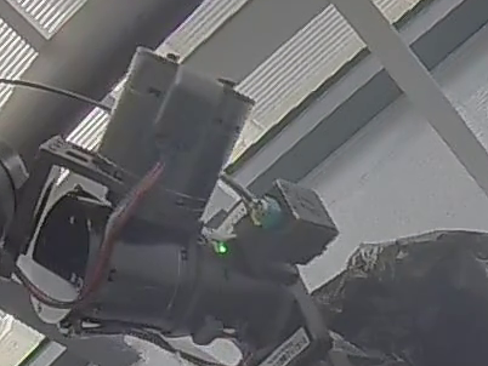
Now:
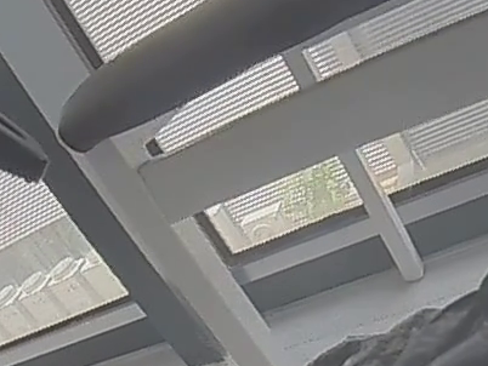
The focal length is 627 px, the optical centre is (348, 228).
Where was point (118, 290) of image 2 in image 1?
[36, 336]
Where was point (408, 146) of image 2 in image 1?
hidden
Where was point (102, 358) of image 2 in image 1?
out of view
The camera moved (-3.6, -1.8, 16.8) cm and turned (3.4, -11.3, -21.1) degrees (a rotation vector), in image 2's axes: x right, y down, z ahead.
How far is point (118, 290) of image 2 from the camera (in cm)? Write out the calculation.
Match in image 1: (36, 336)
Lens distortion: too large to triangulate
Estimated depth ~ 102.8 cm
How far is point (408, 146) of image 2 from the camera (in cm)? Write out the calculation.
Match in image 1: hidden, so can't triangulate
Estimated depth ~ 85.7 cm
